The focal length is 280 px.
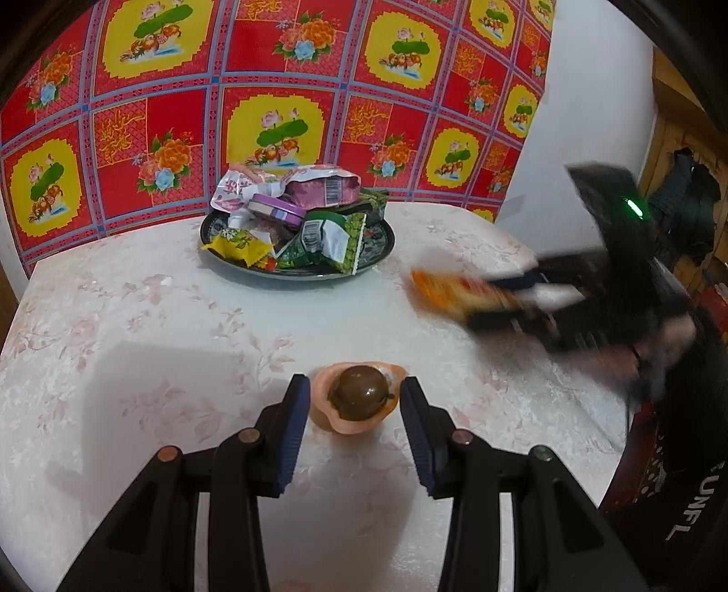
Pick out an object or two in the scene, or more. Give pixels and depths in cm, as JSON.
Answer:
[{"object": "small round sweet", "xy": [360, 393], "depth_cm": 11.7}, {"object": "red-and-yellow flowered sheet", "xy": [282, 132], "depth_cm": 26.5}, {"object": "table", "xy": [137, 342], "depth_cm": 13.6}]

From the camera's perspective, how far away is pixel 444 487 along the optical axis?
65mm

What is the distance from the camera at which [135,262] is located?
0.620ft

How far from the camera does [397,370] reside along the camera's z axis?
143 millimetres

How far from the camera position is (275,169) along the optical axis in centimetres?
29.3

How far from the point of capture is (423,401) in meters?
0.097

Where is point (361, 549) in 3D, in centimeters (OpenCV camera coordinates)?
(0.4, 9.9, 8.4)

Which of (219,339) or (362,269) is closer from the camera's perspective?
(219,339)

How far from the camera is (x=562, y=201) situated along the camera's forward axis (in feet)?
2.227

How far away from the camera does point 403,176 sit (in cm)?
38.3

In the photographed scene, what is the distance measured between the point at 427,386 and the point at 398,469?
0.180ft

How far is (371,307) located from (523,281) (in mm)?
132

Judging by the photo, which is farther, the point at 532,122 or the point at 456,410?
the point at 532,122

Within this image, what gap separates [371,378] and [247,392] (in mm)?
64

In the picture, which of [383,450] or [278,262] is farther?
[278,262]

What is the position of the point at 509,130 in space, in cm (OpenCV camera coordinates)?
(30.1, -34.5, 39.0)

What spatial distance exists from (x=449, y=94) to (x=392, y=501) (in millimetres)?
469

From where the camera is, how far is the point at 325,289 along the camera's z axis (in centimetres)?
20.5
